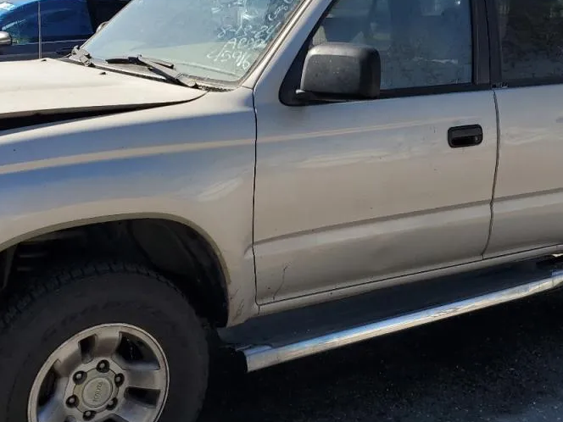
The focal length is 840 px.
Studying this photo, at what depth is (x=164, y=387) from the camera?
3114 millimetres

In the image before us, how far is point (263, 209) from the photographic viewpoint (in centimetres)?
321

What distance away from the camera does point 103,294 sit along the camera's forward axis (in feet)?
9.48

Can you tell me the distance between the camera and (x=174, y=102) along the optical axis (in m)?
3.12

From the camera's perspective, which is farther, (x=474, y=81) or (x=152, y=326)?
(x=474, y=81)

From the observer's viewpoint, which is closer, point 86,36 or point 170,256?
point 170,256

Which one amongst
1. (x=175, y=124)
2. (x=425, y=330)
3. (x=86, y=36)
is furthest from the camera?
(x=86, y=36)

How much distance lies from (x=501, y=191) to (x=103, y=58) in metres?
1.94

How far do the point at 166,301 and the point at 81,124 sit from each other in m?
0.70

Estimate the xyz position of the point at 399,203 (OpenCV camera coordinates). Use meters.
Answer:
(0.50, -0.03, 3.58)

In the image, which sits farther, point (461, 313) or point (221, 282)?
point (461, 313)

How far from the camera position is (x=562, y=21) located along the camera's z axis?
4.21m

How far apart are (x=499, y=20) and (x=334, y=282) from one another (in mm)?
1488

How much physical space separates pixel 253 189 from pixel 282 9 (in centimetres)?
81

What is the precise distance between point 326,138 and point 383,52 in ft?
1.84

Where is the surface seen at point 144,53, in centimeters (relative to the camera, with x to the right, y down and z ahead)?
(-63, -72, 382)

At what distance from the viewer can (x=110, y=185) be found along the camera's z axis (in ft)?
9.33

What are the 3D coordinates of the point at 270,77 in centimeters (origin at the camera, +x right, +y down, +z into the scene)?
(-4, -51, 323)

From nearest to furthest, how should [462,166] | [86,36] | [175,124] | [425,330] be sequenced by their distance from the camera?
[175,124]
[462,166]
[425,330]
[86,36]

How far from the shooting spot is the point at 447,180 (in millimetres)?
3690

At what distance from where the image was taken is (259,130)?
3152 mm

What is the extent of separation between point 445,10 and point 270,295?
1.54 metres

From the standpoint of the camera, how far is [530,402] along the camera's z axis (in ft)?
13.2
